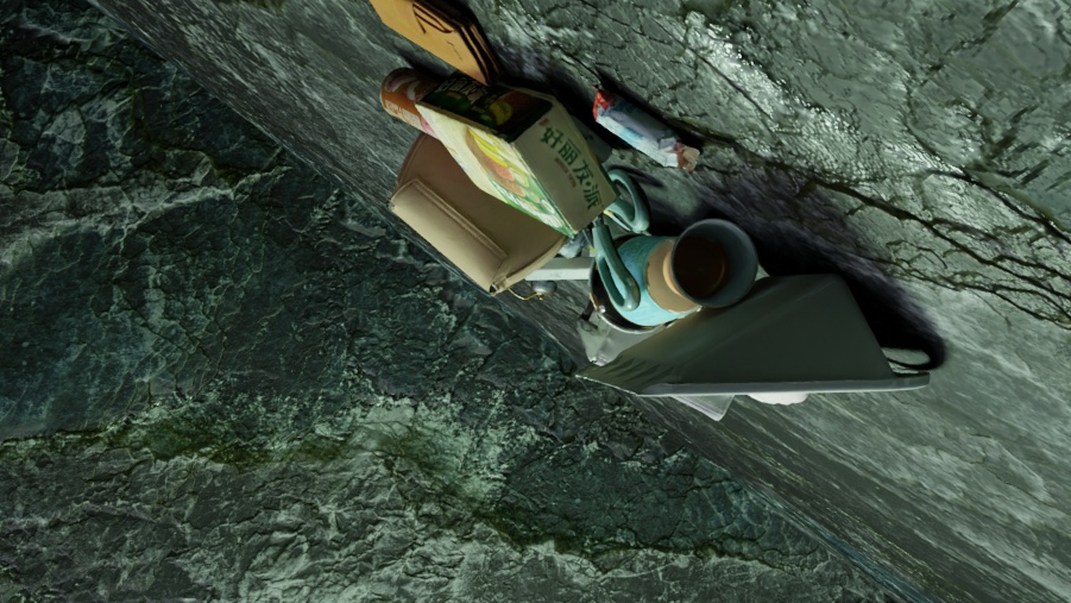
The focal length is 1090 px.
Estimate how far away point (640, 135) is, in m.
0.84
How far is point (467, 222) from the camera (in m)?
1.21
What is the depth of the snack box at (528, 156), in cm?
103.1
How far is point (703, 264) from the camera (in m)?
0.97
